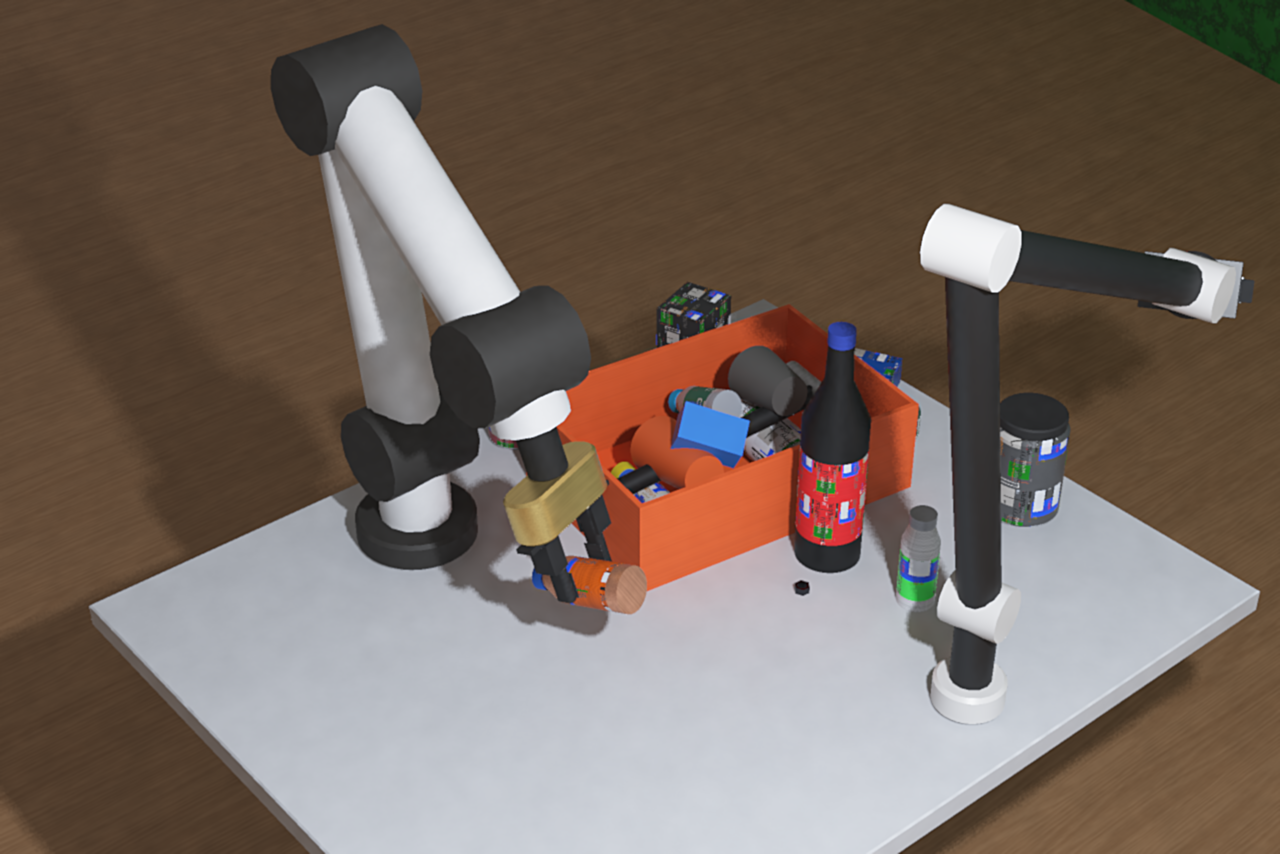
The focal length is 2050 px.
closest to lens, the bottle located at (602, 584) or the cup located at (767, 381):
the bottle
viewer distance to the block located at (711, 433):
7.6 feet
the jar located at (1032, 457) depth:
7.6 feet
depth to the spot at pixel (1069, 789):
9.6 feet
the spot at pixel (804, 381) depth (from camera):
8.0 feet
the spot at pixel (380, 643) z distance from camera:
7.3 feet
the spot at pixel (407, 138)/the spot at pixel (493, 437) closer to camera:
the spot at pixel (407, 138)
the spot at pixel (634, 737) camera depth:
6.9 feet
